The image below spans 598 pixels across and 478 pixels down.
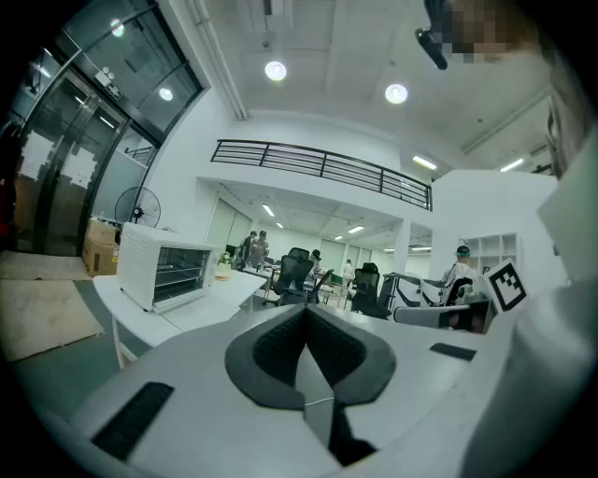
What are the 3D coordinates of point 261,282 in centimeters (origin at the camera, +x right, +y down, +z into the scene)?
(-36.6, 39.7, 121.3)

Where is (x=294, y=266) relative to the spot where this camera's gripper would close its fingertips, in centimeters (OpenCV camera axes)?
(-11.4, 36.8, 197.0)

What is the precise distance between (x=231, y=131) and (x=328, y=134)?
9.597ft

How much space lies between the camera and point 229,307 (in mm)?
594

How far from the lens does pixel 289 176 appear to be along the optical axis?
295.7 cm

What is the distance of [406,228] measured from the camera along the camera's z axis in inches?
111.03

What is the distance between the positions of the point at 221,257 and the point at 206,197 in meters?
3.47

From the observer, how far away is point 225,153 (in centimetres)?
325.5

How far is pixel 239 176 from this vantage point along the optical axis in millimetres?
2986

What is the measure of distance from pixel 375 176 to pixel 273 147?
8.861 feet

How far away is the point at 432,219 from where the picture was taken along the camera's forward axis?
9.260 feet

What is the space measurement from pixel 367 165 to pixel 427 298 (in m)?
3.24

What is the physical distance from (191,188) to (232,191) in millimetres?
1621

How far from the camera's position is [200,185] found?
3.23 metres

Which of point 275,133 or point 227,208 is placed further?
point 227,208

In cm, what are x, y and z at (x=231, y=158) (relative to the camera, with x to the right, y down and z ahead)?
(-188.3, -214.6, 324.1)

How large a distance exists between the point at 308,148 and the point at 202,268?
3.57 meters

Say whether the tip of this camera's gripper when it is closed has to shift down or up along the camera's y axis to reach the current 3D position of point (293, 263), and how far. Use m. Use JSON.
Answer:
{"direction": "down", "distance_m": 0.324}

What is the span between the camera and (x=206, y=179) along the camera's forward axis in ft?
10.24

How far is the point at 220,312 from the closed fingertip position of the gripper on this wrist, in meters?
0.62

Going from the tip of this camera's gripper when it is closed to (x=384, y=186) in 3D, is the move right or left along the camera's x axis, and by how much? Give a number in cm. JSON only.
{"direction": "right", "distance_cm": 206.2}

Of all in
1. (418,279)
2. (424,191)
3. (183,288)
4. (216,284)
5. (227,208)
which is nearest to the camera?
(183,288)

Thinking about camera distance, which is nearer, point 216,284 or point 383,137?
point 216,284

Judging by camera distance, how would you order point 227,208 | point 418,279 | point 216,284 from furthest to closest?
point 227,208 → point 418,279 → point 216,284

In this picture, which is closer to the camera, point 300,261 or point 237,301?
point 237,301

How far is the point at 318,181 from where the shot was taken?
2934 mm

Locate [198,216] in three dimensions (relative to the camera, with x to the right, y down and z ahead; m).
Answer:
(-2.941, -0.638, 3.474)
